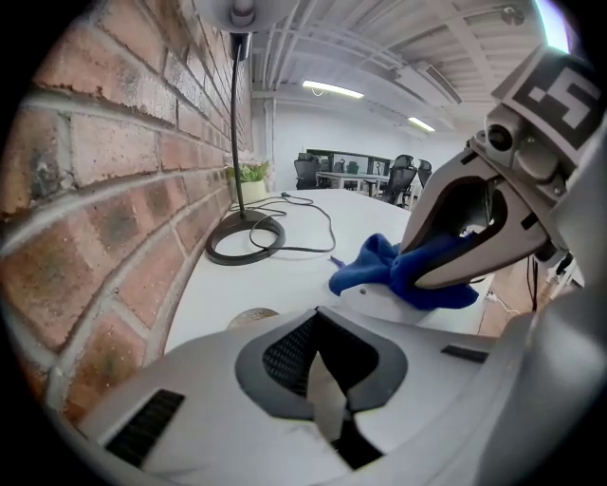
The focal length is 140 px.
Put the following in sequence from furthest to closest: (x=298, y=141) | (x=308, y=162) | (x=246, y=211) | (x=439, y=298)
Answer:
(x=298, y=141) → (x=308, y=162) → (x=246, y=211) → (x=439, y=298)

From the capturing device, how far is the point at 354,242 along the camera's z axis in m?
0.26

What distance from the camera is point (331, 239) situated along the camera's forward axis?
26.4 cm

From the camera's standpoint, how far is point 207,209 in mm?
263

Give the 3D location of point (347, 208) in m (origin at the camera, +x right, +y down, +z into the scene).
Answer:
(0.105, -0.094, 0.454)

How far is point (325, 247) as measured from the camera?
239mm

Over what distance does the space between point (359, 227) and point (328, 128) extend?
13.289 feet

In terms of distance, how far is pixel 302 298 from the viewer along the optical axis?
0.477ft

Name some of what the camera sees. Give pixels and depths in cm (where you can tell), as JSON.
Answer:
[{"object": "white power strip", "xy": [391, 304], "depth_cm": 10.0}, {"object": "brown disc", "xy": [252, 318]}, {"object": "bunched blue cloth", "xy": [378, 269], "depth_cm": 12.1}]

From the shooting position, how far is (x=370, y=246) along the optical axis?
14.8 cm

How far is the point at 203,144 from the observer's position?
23.5cm

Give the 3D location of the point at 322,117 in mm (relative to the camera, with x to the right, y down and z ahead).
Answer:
(193, -3093, 3041)

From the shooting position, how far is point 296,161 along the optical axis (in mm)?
2699

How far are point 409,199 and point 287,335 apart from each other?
4023 millimetres

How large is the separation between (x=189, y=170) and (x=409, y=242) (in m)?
0.32

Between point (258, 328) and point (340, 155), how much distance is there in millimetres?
4295

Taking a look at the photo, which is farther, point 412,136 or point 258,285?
point 412,136

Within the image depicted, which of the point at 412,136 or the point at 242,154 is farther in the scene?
the point at 412,136
